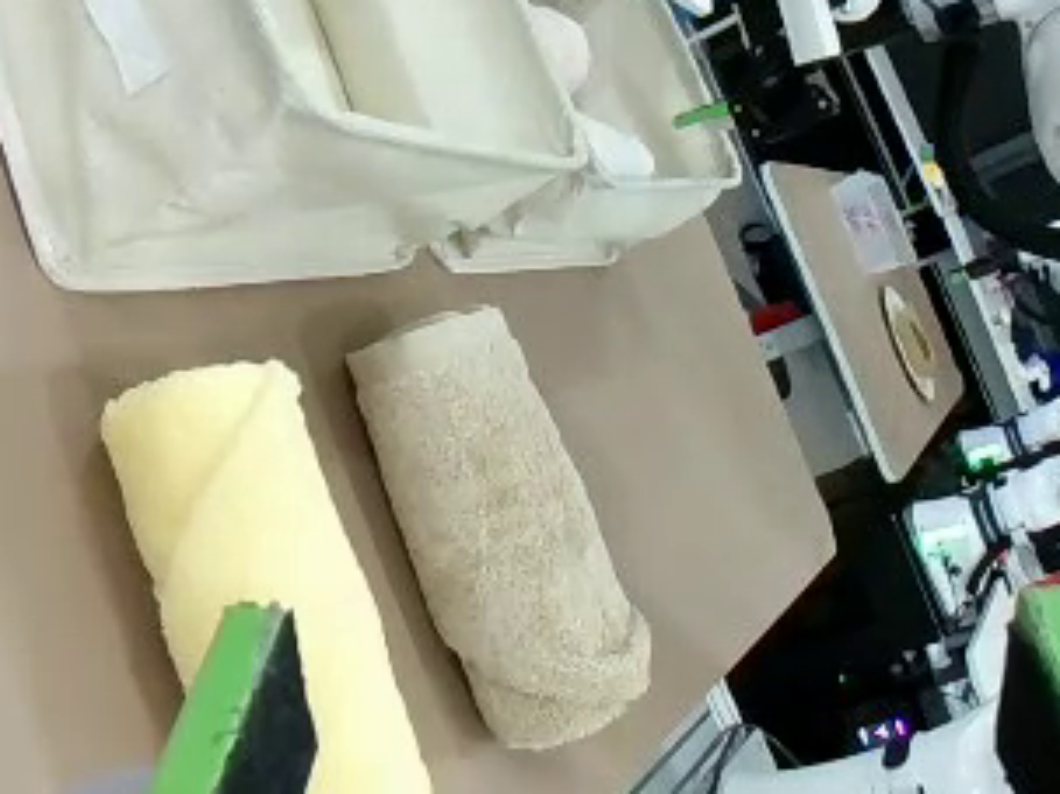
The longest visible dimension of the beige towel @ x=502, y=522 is 20.7cm.
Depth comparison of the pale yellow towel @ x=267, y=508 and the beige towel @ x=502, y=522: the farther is the beige towel.
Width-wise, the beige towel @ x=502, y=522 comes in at 8.8cm.
